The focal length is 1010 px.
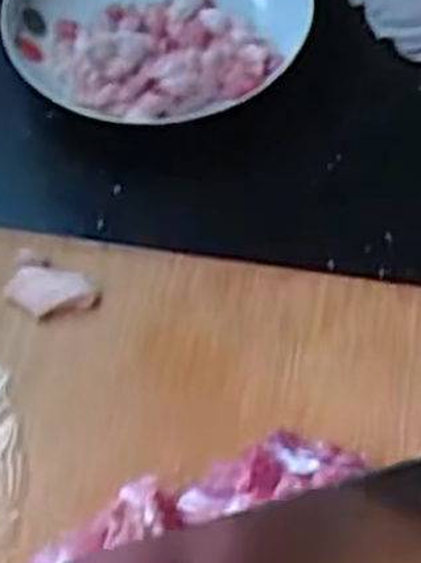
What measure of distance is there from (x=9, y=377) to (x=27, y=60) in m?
0.196

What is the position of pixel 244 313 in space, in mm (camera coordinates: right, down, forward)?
(16, 15, 467)

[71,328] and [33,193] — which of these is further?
[33,193]

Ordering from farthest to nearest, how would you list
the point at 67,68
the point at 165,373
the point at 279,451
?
1. the point at 67,68
2. the point at 165,373
3. the point at 279,451

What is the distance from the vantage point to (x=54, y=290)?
0.473 meters

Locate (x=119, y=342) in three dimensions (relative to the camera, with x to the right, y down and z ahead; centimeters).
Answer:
(-4.2, 2.8, 46.3)

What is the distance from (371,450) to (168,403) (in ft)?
0.298

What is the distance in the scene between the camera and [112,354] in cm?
45.9

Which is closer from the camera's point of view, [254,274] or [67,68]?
[254,274]

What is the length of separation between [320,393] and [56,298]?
0.130 metres

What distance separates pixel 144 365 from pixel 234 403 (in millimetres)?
46

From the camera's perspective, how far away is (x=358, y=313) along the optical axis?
0.465m

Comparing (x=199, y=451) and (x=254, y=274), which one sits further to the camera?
(x=254, y=274)

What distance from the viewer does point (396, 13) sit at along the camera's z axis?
0.576 metres

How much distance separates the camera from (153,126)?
0.521 meters

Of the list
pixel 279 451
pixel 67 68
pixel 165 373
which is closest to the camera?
pixel 279 451

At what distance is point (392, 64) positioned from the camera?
573 millimetres

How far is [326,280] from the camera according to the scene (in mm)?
472

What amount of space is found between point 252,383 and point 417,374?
0.241ft

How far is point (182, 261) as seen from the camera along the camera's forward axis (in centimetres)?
47.9

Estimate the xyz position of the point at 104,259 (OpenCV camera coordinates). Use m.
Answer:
(-0.051, -0.010, 0.488)

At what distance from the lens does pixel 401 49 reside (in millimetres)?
576

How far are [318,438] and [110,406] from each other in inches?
3.65
